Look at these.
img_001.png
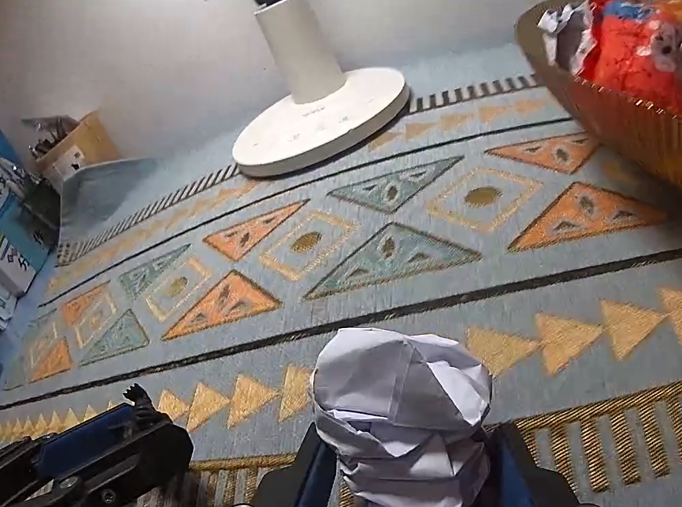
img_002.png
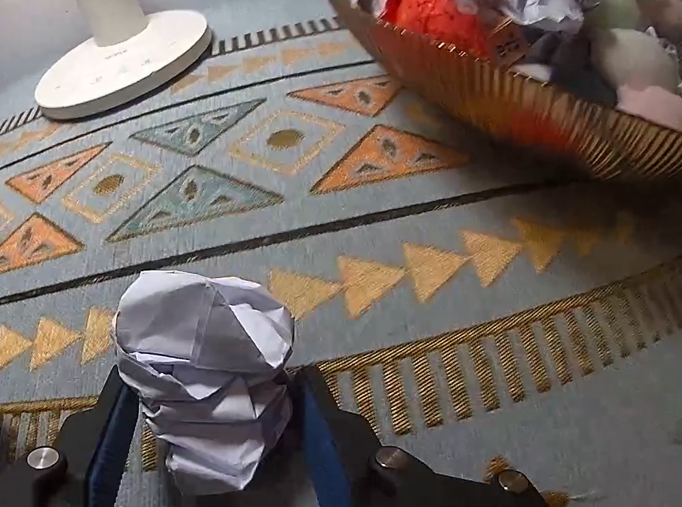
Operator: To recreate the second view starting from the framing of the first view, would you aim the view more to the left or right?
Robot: right
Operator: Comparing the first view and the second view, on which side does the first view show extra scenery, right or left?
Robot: left
